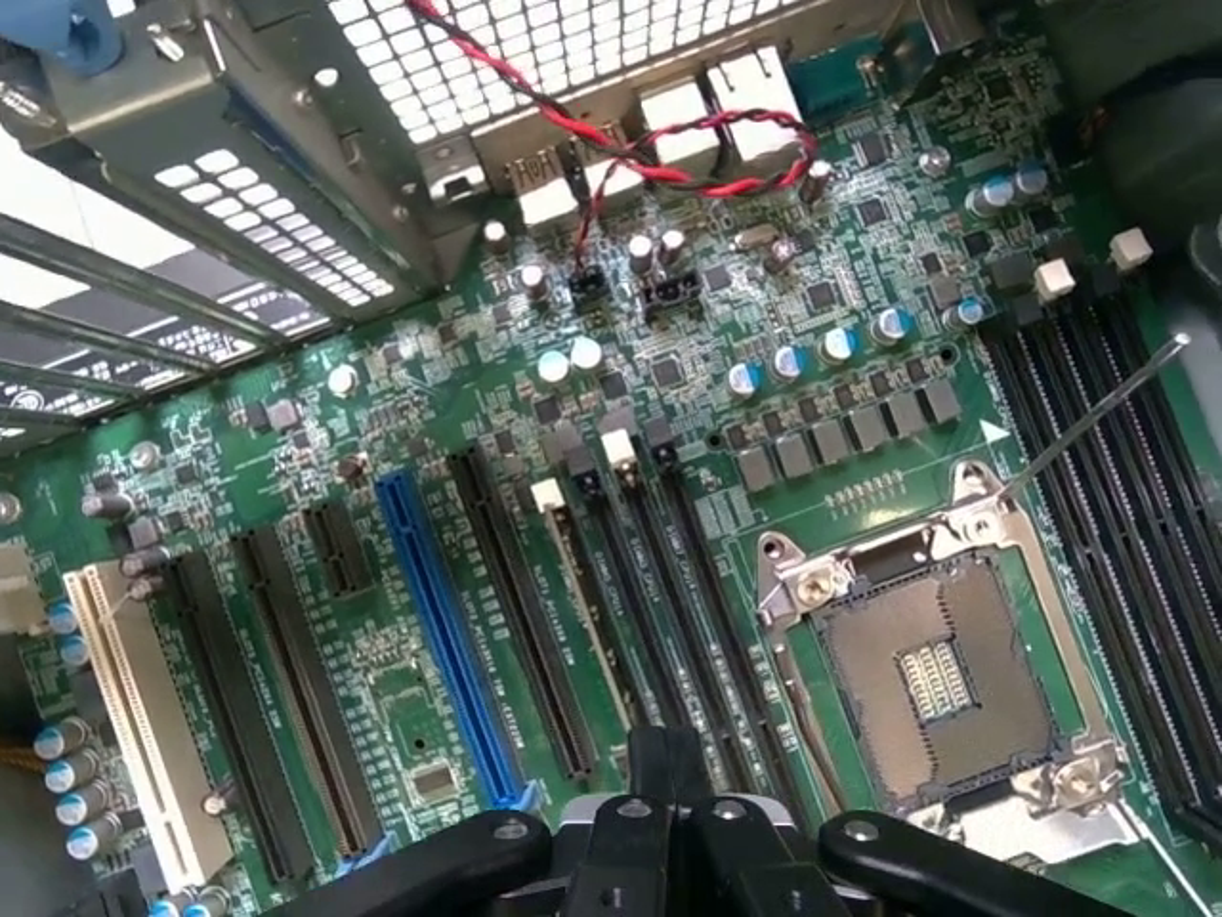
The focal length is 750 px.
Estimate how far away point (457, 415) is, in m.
0.204
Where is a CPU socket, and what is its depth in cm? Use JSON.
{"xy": [938, 667], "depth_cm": 19.9}
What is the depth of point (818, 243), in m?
0.203
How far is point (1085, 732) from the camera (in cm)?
19.6
